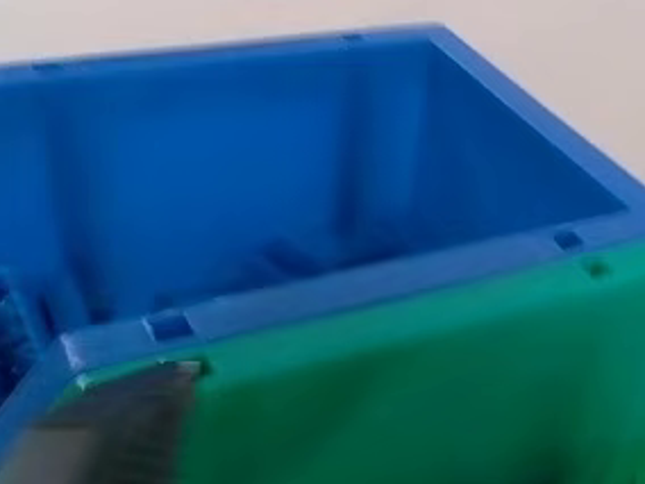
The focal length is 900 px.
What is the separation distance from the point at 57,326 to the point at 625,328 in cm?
15.8

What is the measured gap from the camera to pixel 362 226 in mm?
302

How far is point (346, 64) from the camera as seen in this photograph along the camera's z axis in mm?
277

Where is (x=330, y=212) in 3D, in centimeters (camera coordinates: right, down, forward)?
(0.3, -0.9, 29.6)

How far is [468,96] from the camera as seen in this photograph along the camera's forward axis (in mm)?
265

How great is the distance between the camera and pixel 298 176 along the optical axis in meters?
0.286

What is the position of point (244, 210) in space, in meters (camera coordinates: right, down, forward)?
(-0.024, -0.009, 0.282)

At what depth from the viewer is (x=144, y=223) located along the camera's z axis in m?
0.270

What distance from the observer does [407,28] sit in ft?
0.946

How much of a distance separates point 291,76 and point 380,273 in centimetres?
10.7

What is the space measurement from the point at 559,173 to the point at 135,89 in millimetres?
116

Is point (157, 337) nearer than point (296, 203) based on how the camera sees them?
Yes

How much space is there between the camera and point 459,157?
0.887 ft

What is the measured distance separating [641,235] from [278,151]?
11.9 cm

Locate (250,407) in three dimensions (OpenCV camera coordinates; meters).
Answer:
(-0.013, 0.030, 0.161)

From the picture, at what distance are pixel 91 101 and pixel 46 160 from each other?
0.020 m

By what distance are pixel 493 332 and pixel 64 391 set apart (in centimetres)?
8.3

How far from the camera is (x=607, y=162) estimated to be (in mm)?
225

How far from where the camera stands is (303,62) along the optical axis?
0.270 meters
